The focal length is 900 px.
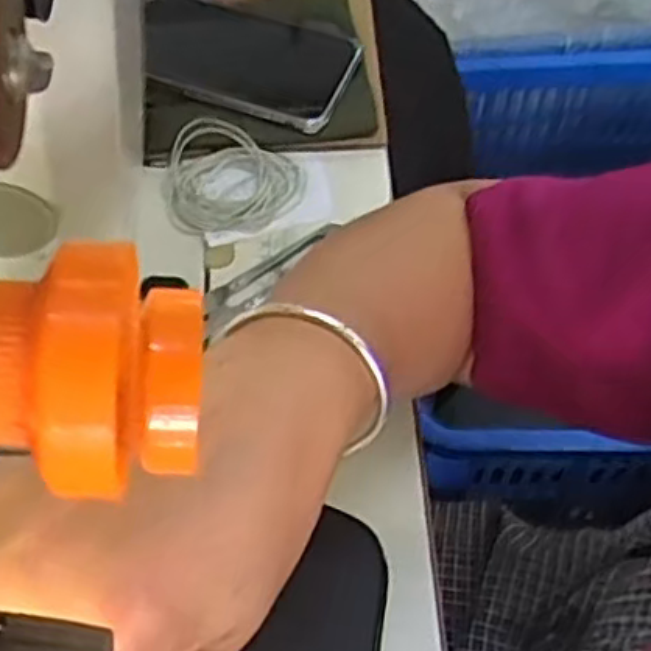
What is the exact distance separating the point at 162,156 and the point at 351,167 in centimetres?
12.0

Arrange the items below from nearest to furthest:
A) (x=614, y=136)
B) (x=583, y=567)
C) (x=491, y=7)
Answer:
(x=583, y=567) < (x=614, y=136) < (x=491, y=7)

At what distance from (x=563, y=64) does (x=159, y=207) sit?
0.508 m

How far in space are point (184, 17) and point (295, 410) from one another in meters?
0.407

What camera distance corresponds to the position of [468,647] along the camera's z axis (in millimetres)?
549

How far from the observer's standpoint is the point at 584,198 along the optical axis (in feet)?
1.259

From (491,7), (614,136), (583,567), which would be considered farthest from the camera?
(491,7)

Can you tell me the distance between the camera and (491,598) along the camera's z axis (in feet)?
1.838

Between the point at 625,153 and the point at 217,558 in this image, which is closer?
the point at 217,558

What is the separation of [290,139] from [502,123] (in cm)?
46.9

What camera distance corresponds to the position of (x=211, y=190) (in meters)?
0.554

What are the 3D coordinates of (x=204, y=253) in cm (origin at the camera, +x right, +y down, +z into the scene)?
(-7.2, -4.3, 52.7)

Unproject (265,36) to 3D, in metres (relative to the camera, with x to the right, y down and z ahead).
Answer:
(-0.041, -0.195, 0.596)

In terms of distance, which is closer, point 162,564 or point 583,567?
point 162,564

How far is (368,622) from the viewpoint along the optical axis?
38.7 cm

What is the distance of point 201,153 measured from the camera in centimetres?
56.1

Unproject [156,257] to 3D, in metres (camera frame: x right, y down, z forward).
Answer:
(-0.100, -0.040, 0.522)

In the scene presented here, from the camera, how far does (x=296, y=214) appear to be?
541 millimetres

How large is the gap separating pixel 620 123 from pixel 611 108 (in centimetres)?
2.5

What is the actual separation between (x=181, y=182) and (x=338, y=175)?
98mm

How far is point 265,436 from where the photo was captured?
0.850 ft

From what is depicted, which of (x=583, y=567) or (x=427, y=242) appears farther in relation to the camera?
(x=583, y=567)

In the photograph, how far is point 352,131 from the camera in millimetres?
562
